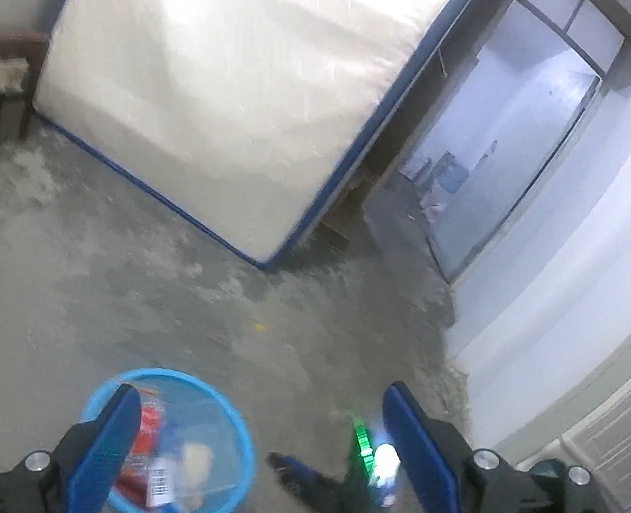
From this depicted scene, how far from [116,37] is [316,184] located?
99.4 cm

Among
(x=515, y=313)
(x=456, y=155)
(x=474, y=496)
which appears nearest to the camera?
(x=474, y=496)

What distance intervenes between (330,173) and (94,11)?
122.2 centimetres

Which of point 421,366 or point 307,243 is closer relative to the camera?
point 421,366

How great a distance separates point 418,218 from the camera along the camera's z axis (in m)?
3.54

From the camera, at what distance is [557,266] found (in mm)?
1396

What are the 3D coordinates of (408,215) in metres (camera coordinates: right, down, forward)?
(0.909, -0.412, 3.450)

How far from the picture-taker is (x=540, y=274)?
4.881 ft

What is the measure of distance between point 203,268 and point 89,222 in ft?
1.31

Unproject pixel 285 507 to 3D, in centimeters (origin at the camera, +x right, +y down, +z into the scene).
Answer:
(-4.8, 53.6, 64.1)

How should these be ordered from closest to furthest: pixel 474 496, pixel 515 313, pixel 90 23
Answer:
pixel 474 496, pixel 90 23, pixel 515 313

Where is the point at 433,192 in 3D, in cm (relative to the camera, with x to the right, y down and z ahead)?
(119.3, -65.7, 347.8)

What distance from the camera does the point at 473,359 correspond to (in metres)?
1.58

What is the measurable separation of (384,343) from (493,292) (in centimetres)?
82.8

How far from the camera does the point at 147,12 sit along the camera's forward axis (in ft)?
3.40

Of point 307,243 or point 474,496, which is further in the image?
point 307,243

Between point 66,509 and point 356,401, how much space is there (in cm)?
108.1

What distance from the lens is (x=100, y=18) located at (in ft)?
3.47

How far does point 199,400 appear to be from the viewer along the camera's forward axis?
52.9 cm

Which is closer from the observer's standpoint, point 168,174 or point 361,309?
point 168,174

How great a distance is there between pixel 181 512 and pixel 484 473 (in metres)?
0.47

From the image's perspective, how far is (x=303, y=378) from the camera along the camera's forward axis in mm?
996

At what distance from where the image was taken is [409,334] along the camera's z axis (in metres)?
1.58
